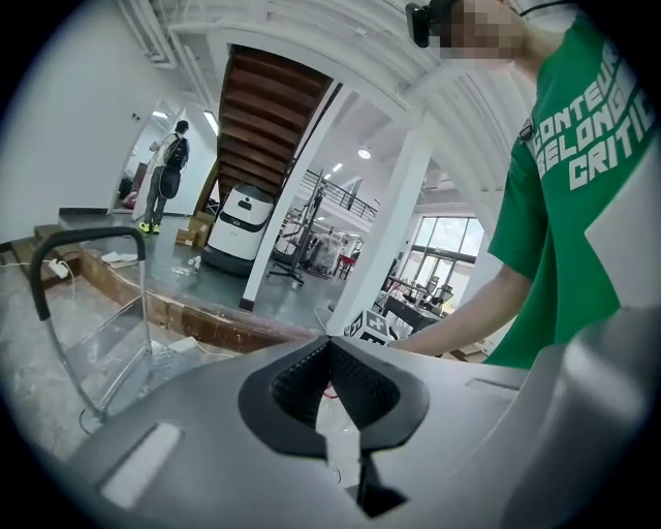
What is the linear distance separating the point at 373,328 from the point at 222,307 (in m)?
1.262

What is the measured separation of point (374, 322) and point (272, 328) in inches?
43.67

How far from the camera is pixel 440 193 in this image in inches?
228.94

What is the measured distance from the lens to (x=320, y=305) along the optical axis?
6.718 ft

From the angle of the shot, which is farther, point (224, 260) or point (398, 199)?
point (224, 260)

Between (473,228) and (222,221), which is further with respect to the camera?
(473,228)

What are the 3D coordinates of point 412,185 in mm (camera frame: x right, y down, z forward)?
(754, -691, 1233)

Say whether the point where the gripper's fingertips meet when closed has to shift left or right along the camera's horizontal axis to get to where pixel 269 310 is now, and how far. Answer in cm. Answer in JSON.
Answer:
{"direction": "left", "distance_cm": 57.0}

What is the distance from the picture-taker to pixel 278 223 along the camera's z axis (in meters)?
1.183

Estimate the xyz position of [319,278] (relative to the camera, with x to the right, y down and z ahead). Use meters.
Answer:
(-0.208, 0.375, 3.591)

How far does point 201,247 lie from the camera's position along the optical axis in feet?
6.752

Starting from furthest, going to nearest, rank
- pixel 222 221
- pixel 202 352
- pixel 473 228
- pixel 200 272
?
1. pixel 473 228
2. pixel 222 221
3. pixel 200 272
4. pixel 202 352

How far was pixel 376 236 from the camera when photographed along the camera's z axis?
1.337 metres

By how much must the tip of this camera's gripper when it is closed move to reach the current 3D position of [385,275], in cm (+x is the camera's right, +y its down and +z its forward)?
(49.2, 6.2, 121.8)

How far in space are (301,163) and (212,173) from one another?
235.4cm

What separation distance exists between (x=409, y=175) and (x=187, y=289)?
2.145 meters

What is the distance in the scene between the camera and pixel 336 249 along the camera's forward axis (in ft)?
13.206

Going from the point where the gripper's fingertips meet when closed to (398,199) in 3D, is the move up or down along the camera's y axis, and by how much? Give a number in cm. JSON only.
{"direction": "up", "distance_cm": 58.2}

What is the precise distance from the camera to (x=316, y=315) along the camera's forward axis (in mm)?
1716

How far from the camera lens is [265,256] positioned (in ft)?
3.977

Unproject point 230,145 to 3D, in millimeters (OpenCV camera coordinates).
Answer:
(-1508, -1809, 1855)

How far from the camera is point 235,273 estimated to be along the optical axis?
1.720 meters

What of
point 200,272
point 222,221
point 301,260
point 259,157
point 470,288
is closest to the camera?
point 200,272

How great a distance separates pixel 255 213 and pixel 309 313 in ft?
4.257

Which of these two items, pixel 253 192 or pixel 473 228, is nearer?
pixel 253 192

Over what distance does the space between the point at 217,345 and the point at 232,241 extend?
1.127m

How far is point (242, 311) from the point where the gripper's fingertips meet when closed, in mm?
1341
